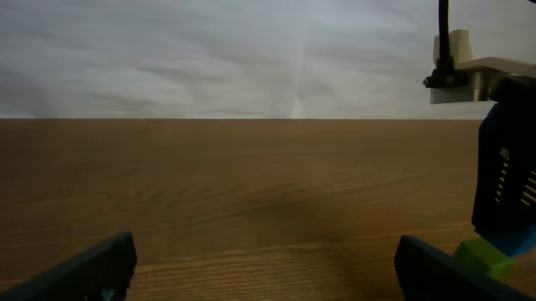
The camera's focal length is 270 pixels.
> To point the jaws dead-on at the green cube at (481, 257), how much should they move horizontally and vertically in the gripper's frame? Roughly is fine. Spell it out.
seventeen centimetres to the right; ten centimetres down
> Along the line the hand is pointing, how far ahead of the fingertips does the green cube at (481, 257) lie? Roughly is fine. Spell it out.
ten centimetres
